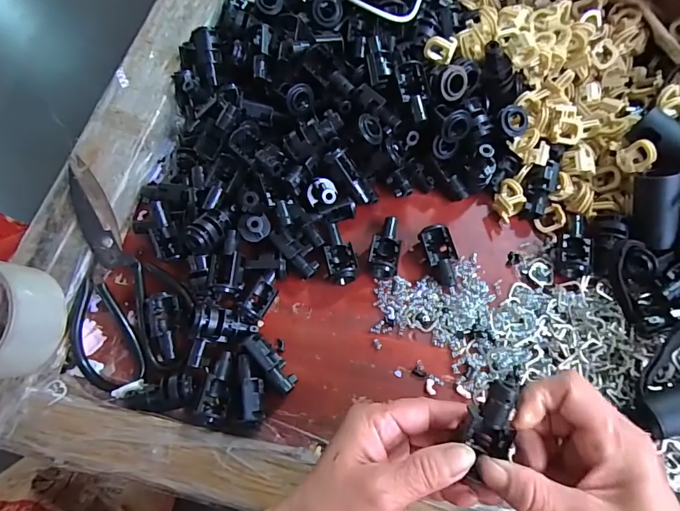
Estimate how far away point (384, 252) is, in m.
0.357
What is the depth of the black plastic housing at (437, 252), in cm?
36.2
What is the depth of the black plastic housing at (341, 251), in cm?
36.6
